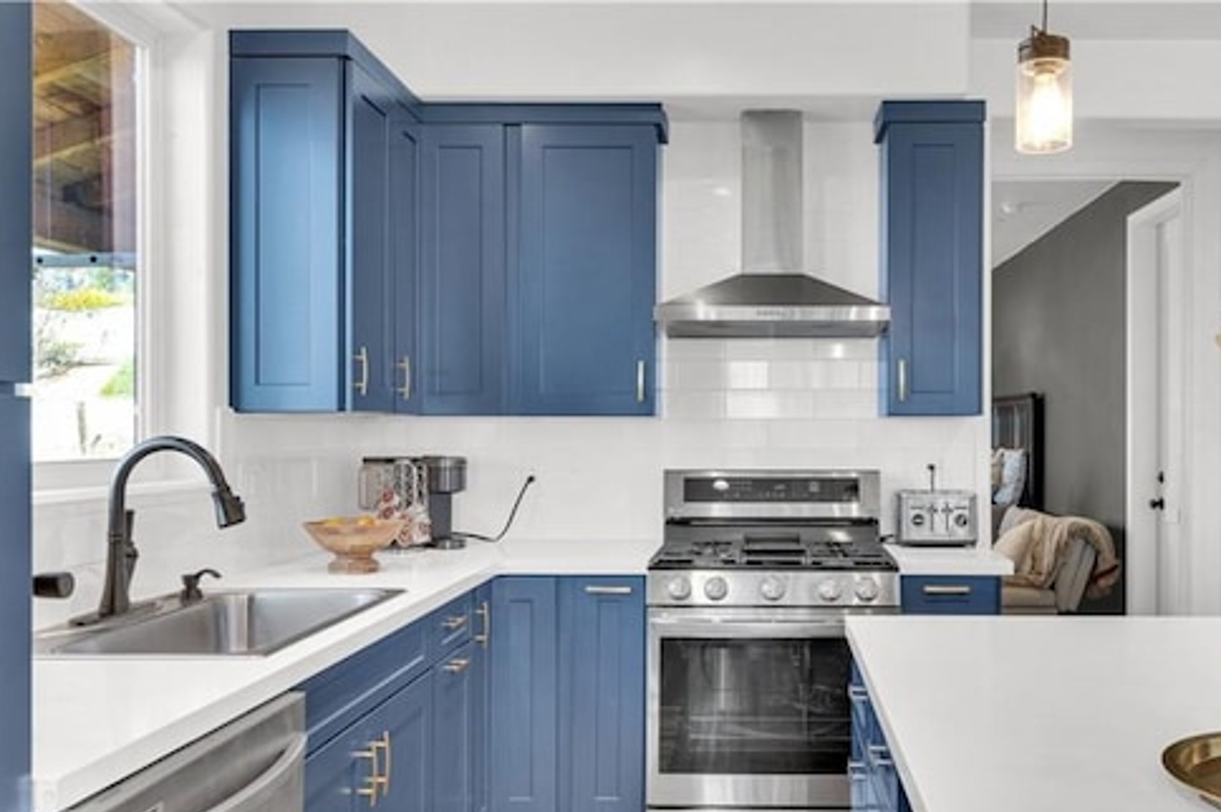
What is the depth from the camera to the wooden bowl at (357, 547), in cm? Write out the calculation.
Edges: (303, 527), (401, 527)
Physical span parallel to the image plane ≈ 26.1 cm
Span in the image = 401 − 303 = 98 px
Focal length ≈ 1210 px
Depth = focal length × physical span ÷ span in the image = 1210 × 26.1 ÷ 98 = 322.3 cm
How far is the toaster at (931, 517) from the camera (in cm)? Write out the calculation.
Edges: (895, 518), (978, 518)
Physical span parallel to the image plane ≈ 27.8 cm
Span in the image = 978 − 895 = 83 px
Depth = focal length × physical span ÷ span in the image = 1210 × 27.8 ÷ 83 = 405.3 cm
